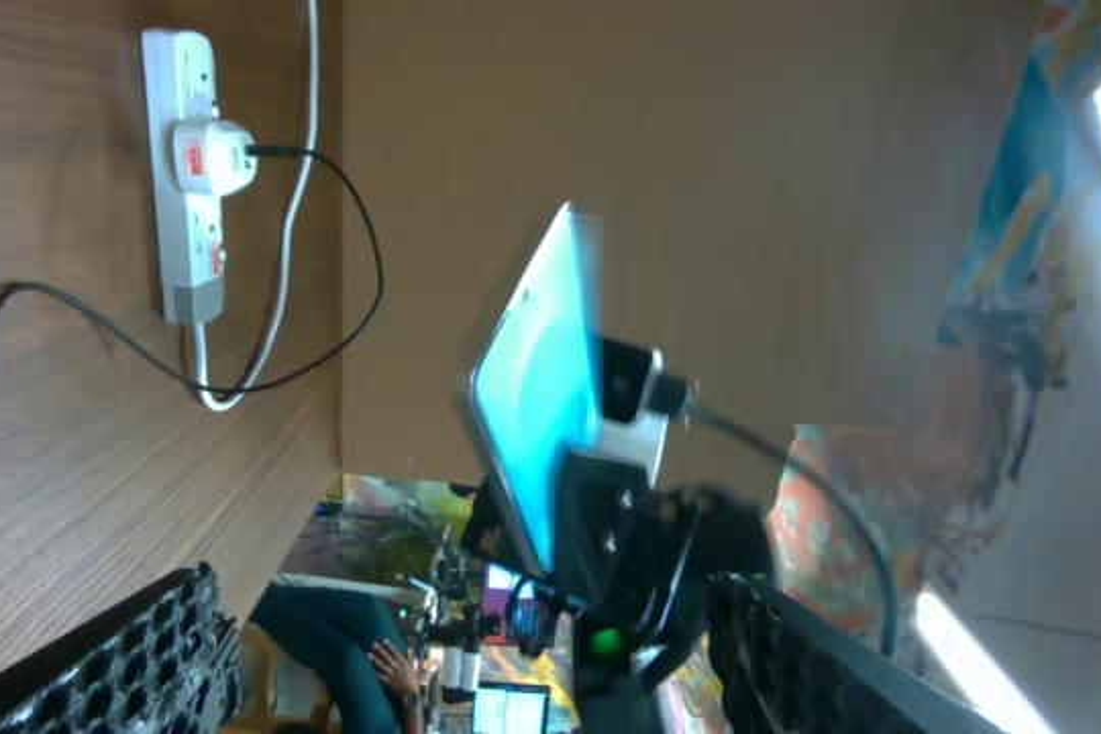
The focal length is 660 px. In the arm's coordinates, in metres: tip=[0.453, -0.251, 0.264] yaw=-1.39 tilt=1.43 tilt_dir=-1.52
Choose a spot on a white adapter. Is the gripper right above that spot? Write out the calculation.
White adapter: pixel (202, 162)
Where the gripper would land: left of the picture
Gap right in the picture ≈ 0.349 m
Gap up in the picture ≈ -0.049 m
Picture right, in the arm's axes = (cos(yaw), sin(yaw)) = (cos(-1.39), sin(-1.39)) = (0.180, -0.984)
Picture up, in the arm's axes = (-sin(yaw), cos(yaw)) = (0.984, 0.180)
Move = gap right × picture right + gap up × picture up = 0.349 × (0.180, -0.984) + (-0.049) × (0.984, 0.180) = (0.015, -0.352) m
Target = tip + move = (0.453, -0.251) + (0.015, -0.352) = (0.468, -0.603) m
Distance to move = √(0.015² + (-0.352)²) = 0.352 m
Lined up (within 0.02 m)? 0.352 ≥ 0.02, so no
